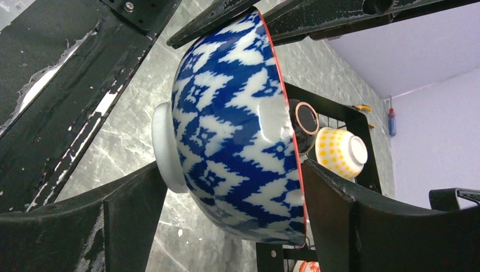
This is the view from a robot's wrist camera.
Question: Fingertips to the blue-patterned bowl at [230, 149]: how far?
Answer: 7.3 centimeters

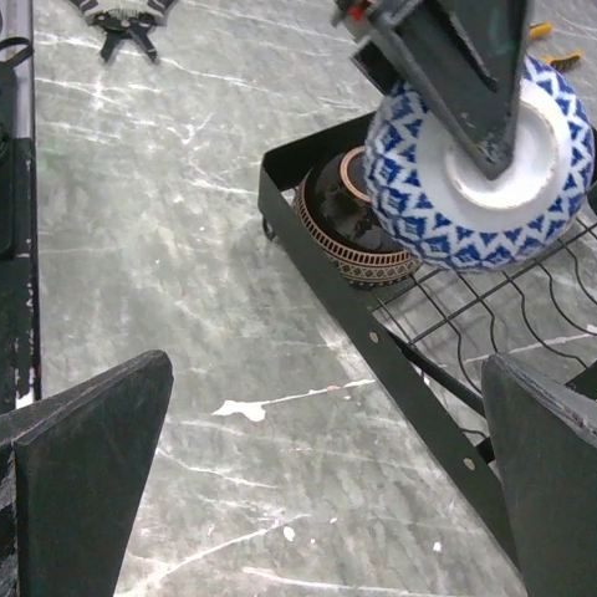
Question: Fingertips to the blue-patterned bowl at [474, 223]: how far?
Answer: 12.6 centimeters

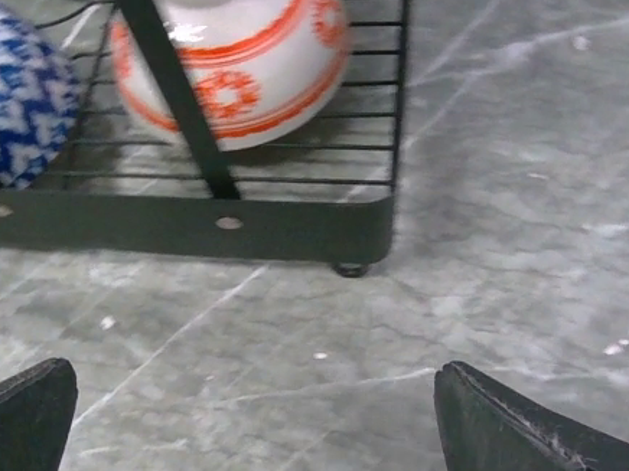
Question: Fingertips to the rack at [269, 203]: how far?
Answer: 8.6 centimeters

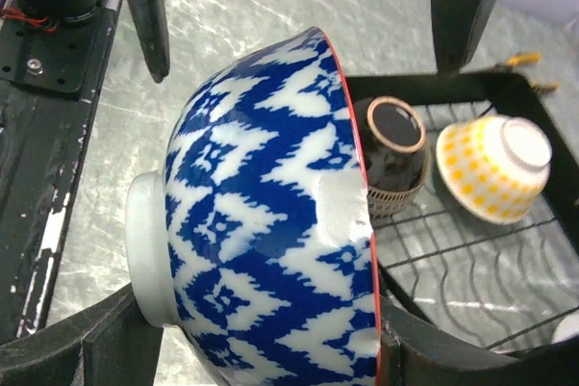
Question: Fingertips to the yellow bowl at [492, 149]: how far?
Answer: 33.5 centimeters

